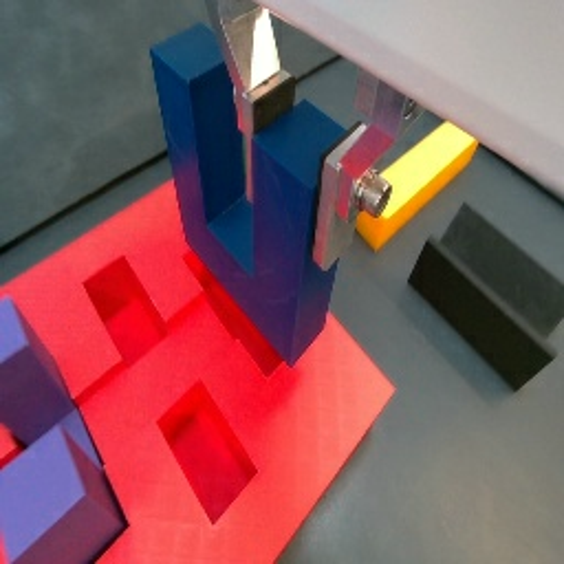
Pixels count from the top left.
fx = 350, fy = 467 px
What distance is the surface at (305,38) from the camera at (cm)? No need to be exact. About 50 centimeters from the camera.
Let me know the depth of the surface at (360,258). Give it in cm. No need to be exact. The camera is 36 centimeters from the surface at (360,258).
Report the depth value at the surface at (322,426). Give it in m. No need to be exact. It's about 0.22 meters away.
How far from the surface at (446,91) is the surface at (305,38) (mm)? Close to 501 millimeters.
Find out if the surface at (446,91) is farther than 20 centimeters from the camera no
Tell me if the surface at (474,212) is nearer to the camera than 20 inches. yes
